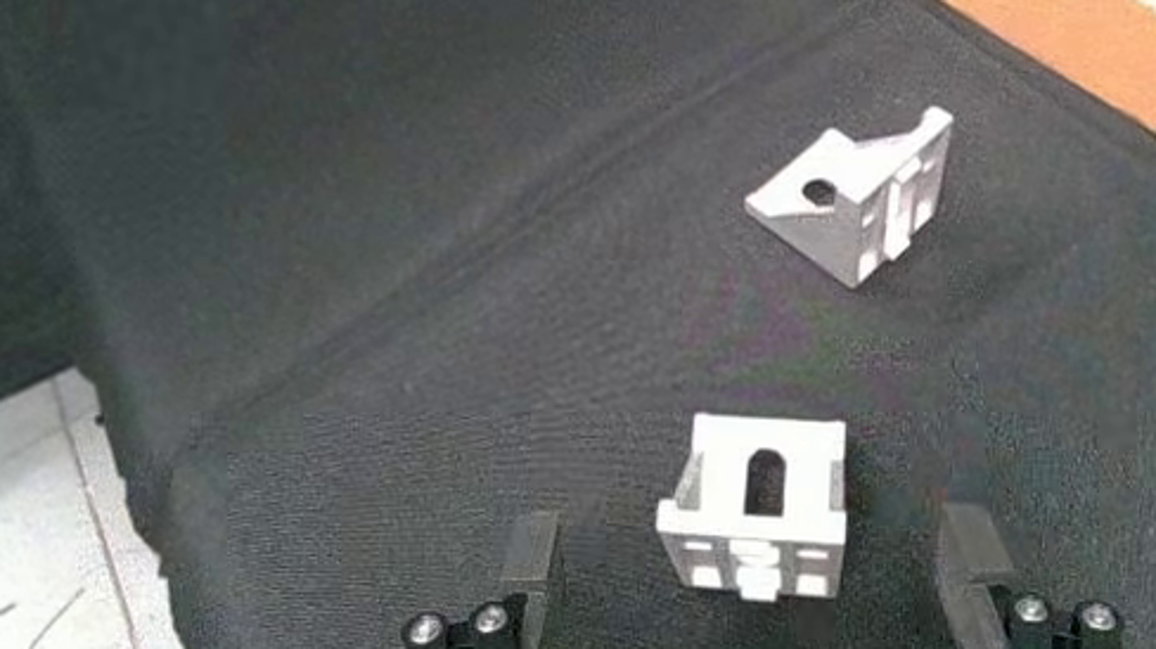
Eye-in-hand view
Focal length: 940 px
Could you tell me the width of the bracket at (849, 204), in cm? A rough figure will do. 5
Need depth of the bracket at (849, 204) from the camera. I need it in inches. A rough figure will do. 8
